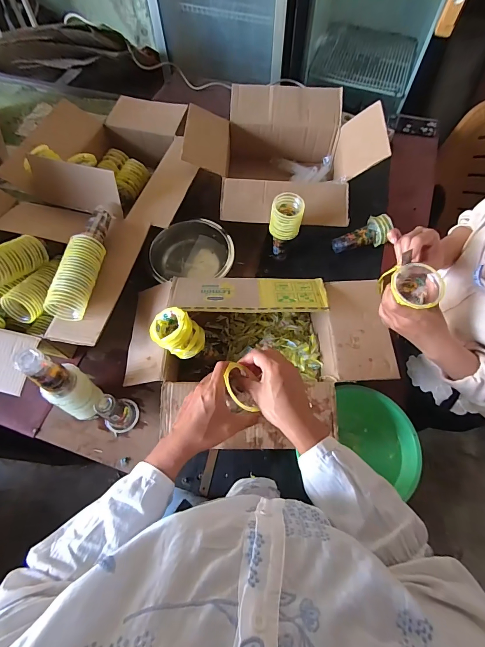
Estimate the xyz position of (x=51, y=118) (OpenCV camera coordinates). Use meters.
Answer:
(-0.526, -0.566, 0.904)

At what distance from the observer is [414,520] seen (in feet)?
1.249

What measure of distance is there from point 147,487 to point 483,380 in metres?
0.511

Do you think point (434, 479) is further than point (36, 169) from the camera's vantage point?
Yes

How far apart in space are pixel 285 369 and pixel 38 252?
2.053 ft

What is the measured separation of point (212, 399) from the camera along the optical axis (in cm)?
44.1

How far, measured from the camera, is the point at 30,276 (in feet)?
2.356

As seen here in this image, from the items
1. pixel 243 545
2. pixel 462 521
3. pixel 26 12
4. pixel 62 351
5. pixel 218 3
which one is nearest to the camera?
pixel 243 545

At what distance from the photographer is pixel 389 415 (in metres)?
0.678

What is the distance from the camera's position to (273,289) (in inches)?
27.89

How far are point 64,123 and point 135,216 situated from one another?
398 mm

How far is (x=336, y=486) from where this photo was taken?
39.2cm

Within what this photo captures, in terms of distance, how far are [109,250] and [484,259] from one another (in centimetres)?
73.3

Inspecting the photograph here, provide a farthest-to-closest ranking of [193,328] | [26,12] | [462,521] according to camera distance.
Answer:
1. [26,12]
2. [462,521]
3. [193,328]

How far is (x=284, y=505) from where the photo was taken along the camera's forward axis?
13.51 inches

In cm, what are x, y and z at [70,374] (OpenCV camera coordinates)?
(-32.2, 9.6, 61.4)

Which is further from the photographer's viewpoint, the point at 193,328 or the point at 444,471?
the point at 444,471

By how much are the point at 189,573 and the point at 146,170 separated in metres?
1.015

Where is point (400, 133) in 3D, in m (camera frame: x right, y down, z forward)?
(0.551, -0.661, 1.143)

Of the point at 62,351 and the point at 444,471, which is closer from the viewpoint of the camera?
the point at 62,351

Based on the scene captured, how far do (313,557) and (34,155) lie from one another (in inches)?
37.13

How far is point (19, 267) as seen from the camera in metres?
0.700

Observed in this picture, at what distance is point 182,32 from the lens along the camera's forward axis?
126.8 centimetres
